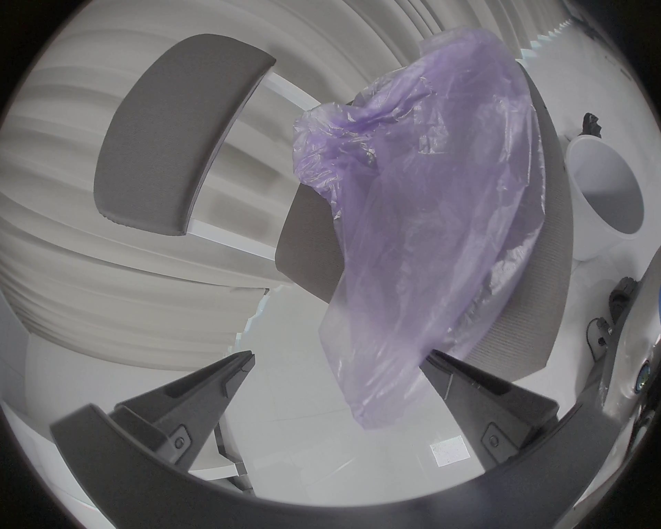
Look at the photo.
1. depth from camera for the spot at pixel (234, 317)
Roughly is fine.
48 inches
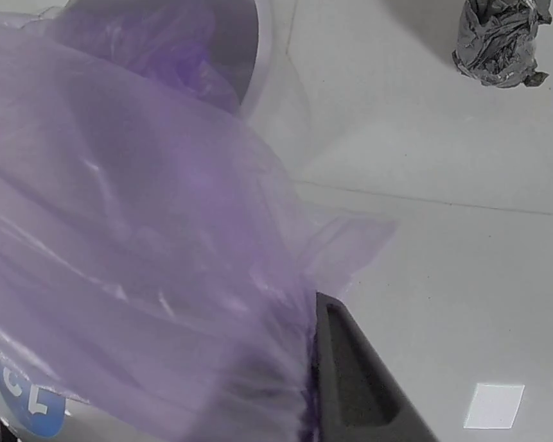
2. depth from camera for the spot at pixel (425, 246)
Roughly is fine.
15 inches
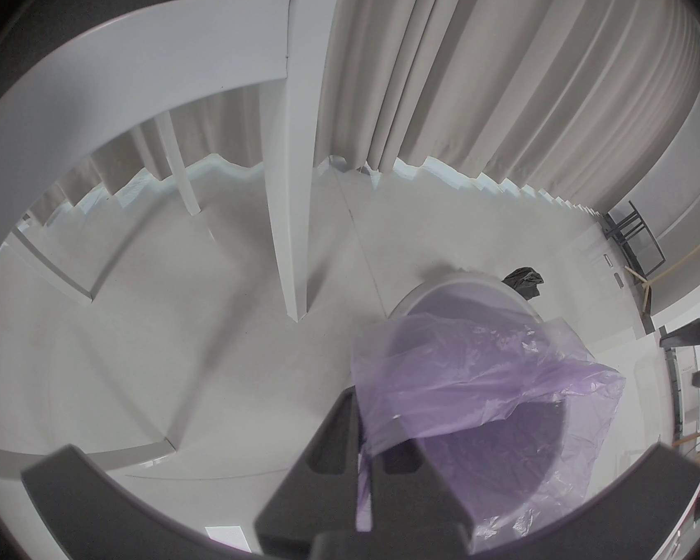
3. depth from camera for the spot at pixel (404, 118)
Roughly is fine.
18 inches
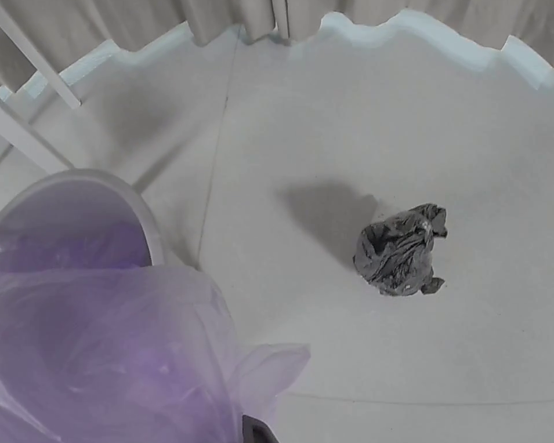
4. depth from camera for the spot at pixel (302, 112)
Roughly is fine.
21 inches
